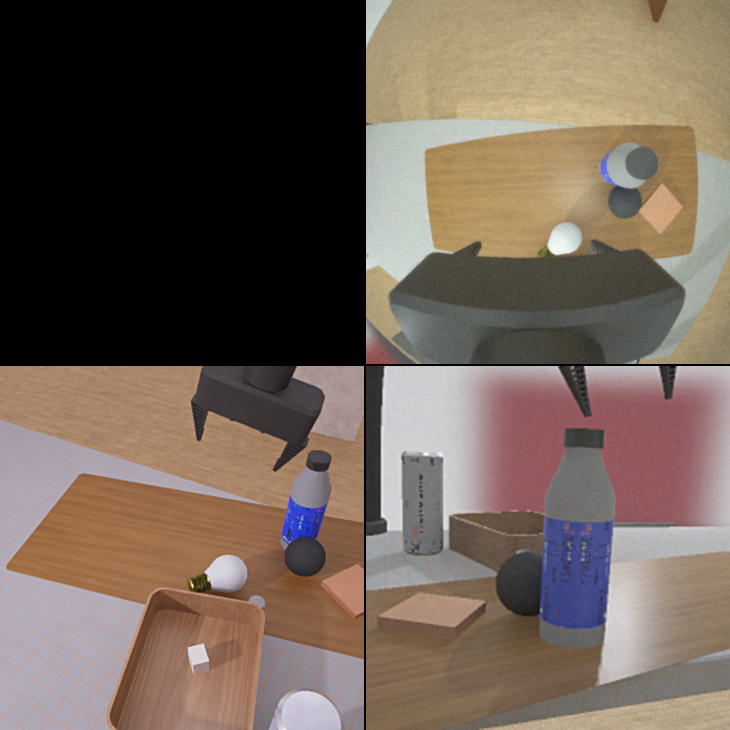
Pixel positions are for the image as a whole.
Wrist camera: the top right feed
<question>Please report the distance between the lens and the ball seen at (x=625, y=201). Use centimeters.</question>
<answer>25.5 centimeters.</answer>
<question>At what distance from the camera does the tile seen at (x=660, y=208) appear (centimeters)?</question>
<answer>28.7 centimeters.</answer>
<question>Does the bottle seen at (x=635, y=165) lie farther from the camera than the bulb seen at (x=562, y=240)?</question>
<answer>Nope.</answer>
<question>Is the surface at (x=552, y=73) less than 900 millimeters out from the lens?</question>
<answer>Nope.</answer>
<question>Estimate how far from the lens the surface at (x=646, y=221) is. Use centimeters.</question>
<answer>30.2 centimeters.</answer>
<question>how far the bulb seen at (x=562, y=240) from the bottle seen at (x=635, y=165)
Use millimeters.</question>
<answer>172 millimeters.</answer>
